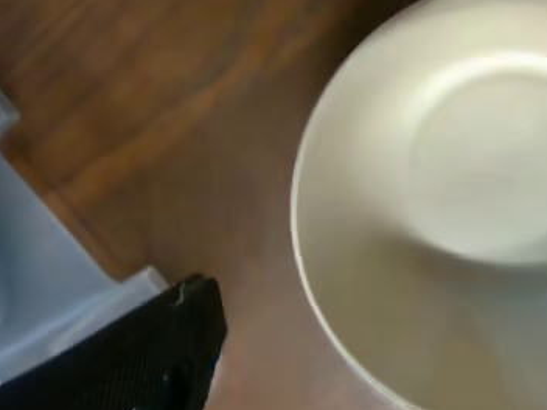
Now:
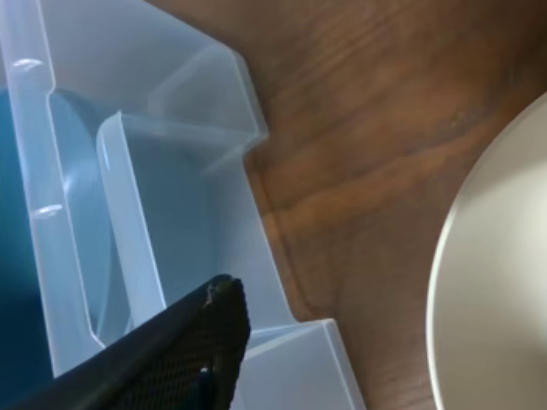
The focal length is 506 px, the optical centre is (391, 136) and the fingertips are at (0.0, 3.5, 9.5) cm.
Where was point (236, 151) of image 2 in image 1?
out of view
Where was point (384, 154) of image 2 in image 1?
[152, 108]
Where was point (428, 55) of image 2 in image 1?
out of view
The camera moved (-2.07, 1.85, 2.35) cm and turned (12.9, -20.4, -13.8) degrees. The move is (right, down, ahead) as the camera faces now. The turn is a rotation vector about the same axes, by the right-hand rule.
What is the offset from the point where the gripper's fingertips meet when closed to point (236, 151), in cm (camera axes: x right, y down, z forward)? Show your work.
Match in image 1: out of view, so can't triangulate
Estimated depth ≈ 27.3 cm
Right of the camera = (x - centre x) * depth / focal length = (236 - 391) * 27.3 / 506 = -8.4 cm
Down from the camera = (y - centre y) * depth / focal length = (151 - 136) * 27.3 / 506 = 0.8 cm
From the fingertips = (right, down, depth) - fingertips = (-8.4, 0.8, 27.3) - (0.0, 3.5, 9.5) = (-8.4, -2.7, 17.8) cm
Between the fingers? no
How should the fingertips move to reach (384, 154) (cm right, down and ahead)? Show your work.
Match in image 1: (152, 108)
Lens distortion: small
Corrected for the turn = (152, 108) rotated by (-12.9, 20.4, 13.8) degrees = (345, 189)
Disparity in x = 345 - 384 = -39 px
Pixels from centre = 345 - 391 = -46 px
Depth = (focal length * move right - pixels from centre * move ahead) / disparity = (506 * (-2.07) - (-46) * 2.35) / (-39) = (-1047.42 - (-108.1)) / (-39) = -939.32 / (-39) = 24.1 cm
Right of the camera = (x - centre x) * depth / focal length = (384 - 391) * 24.1 / 506 = -0.3 cm
Down from the camera = (y - centre y) * depth / focal length = (154 - 136) * 24.1 / 506 = 0.9 cm
From the fingertips = (right, down, depth) - fingertips = (-0.3, 0.9, 24.1) - (0.0, 3.5, 9.5) = (-0.3, -2.6, 14.6) cm
Between the fingers? no
